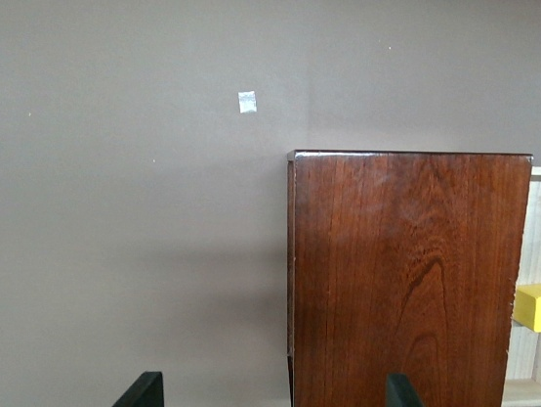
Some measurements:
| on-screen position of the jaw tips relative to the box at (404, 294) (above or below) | Below. |
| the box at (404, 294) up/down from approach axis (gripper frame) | 0.023m down. |
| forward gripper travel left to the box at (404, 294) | 0.257m. |
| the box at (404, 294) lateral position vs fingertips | 0.127m to the right. |
